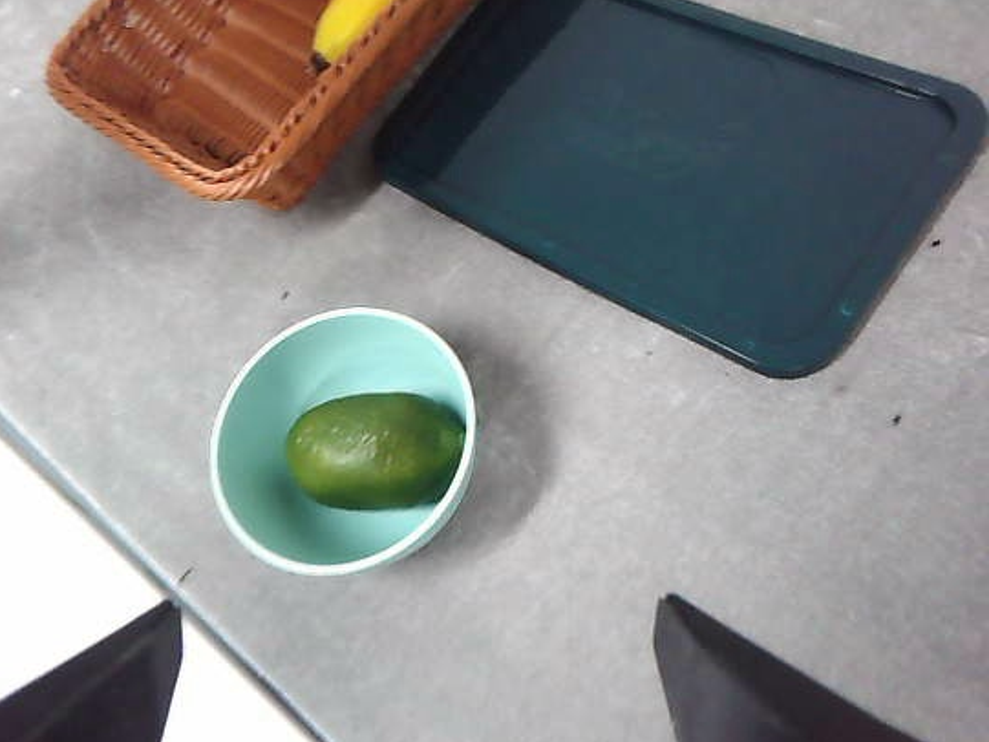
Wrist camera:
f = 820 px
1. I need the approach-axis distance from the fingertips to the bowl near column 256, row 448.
24.6 centimeters.
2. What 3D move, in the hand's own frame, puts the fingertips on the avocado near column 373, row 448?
Left 1.9 centimeters, down 6.2 centimeters and forward 21.6 centimeters.
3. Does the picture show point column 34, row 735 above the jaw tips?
No.
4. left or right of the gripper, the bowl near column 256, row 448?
Left.
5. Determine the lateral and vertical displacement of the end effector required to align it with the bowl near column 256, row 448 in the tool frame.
Left 7.5 centimeters and down 7.5 centimeters.
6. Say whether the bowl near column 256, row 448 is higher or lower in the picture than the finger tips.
Higher.
